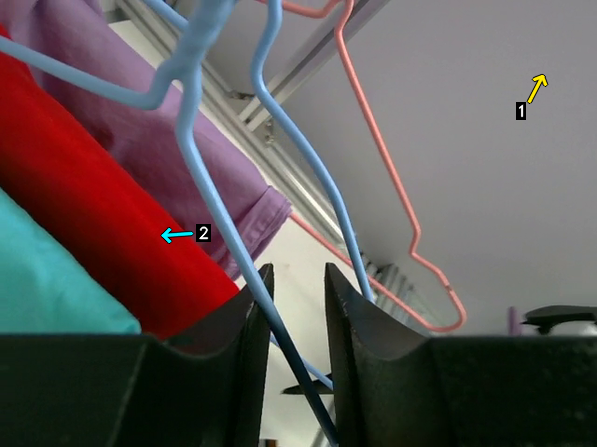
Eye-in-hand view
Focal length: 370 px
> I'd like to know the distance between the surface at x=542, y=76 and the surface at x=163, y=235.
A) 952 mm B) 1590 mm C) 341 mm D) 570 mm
D)
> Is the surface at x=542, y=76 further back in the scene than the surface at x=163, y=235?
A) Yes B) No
A)
